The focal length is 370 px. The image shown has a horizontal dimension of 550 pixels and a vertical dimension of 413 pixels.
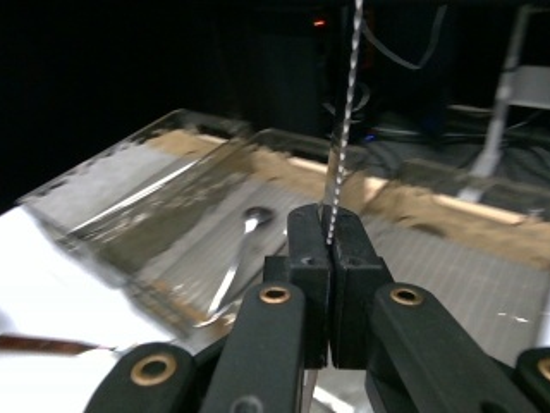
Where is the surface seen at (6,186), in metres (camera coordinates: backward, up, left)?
(-0.974, 0.051, 0.697)

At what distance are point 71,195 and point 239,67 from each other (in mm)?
1190

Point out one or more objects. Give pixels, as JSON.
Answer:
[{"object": "serrated blade", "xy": [348, 110]}]

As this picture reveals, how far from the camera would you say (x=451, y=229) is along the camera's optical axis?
393 mm

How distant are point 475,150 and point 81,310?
1664 millimetres

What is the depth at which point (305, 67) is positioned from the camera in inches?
56.08

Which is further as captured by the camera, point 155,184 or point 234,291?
point 155,184

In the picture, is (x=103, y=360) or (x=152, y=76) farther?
(x=152, y=76)

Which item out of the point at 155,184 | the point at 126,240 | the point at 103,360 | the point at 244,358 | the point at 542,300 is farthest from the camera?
the point at 155,184

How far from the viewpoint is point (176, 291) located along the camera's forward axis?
392mm

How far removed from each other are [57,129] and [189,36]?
61.1cm

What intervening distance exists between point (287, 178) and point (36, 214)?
11.98 inches

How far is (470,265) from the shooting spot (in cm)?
36.1

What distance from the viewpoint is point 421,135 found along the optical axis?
164.1 centimetres

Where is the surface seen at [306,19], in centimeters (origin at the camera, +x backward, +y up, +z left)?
(-131.1, 65.7, -11.2)

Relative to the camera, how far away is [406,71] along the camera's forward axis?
1.535m

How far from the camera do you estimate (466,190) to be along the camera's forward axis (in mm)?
369

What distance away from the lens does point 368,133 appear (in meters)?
1.820
